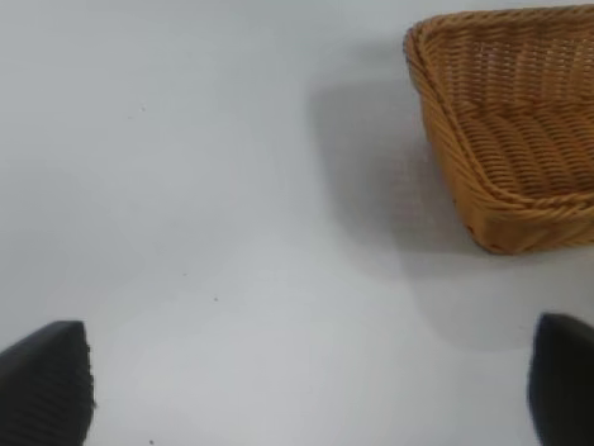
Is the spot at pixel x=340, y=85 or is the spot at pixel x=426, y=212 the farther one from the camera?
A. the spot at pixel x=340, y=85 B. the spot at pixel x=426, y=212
A.
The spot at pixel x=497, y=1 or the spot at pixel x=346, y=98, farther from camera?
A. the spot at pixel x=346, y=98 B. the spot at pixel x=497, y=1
B.
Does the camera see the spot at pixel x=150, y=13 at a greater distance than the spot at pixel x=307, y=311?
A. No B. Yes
B.
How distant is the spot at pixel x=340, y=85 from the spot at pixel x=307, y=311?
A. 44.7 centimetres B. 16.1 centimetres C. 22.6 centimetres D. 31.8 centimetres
C.
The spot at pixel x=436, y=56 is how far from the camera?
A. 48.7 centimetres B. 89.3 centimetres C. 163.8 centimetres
A.
